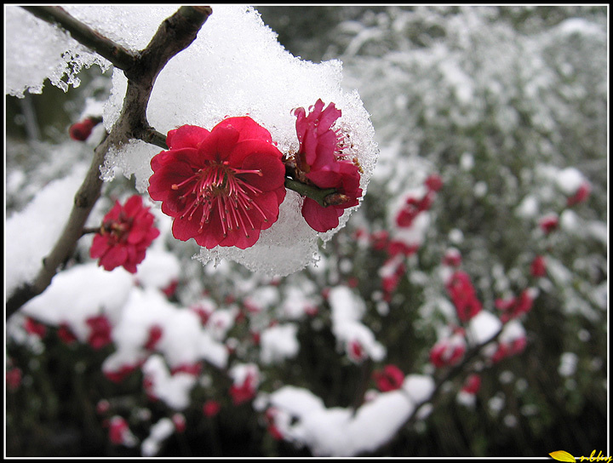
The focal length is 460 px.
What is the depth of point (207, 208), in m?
0.099
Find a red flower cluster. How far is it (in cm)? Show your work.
Pixel: (219, 183)
Edge pixels: (149, 186), (283, 180)
Apparent span = sqrt((283 - 149)^2 + (186 - 180)^2) = 134 px
Real span ≈ 2.8 cm
Depth = focal length * real span / apparent span = 460 * 2.8 / 134 = 9.6 cm
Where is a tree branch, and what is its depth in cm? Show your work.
Pixel: (121, 129)
Edge pixels: (8, 316), (182, 7)
Apparent span = sqrt((182 - 8)^2 + (316 - 7)^2) = 355 px
Real span ≈ 7.4 cm
Depth = focal length * real span / apparent span = 460 * 7.4 / 355 = 9.6 cm
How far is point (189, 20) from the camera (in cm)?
8.8
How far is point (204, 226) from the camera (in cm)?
10.1
